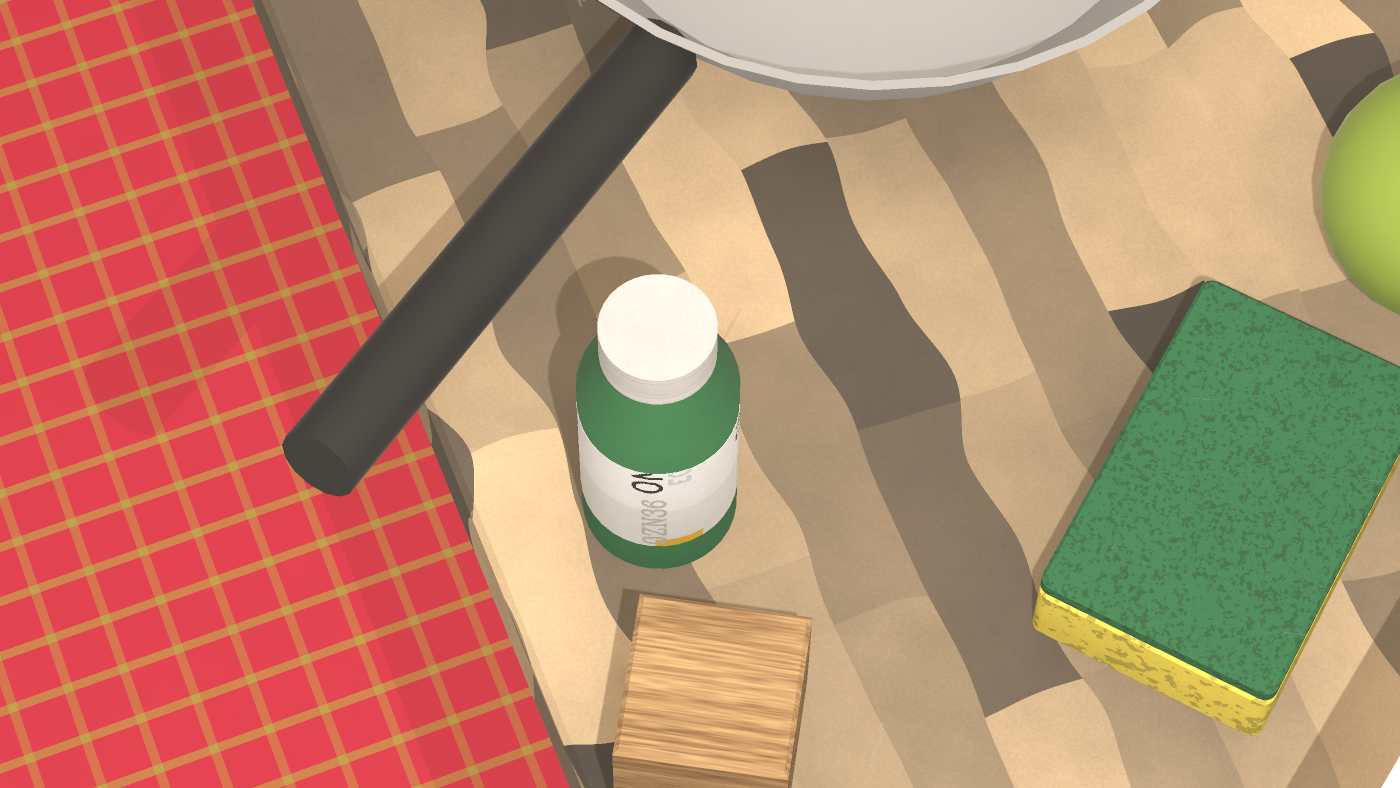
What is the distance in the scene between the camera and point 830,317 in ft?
3.360

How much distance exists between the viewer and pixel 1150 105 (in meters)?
1.056

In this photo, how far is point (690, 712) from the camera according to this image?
0.923m

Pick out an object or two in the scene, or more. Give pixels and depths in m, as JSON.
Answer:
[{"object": "sponge", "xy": [1227, 508], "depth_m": 0.963}]

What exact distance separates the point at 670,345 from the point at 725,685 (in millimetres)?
89

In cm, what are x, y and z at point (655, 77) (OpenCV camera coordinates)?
(-1.2, -8.7, 100.7)

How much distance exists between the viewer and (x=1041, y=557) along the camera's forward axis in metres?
0.991

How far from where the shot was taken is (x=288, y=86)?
1.084 m

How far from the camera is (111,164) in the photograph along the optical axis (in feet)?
6.300

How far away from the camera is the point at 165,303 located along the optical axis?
6.179ft

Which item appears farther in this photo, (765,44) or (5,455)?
(5,455)

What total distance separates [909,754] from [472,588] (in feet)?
2.832

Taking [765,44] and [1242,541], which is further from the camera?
[765,44]

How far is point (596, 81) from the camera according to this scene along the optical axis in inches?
39.49

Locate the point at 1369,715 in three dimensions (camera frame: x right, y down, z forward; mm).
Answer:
(178, 85, 971)

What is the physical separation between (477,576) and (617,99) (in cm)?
83.9

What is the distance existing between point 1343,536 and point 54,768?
0.952 meters

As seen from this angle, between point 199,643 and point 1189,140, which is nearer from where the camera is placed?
point 1189,140
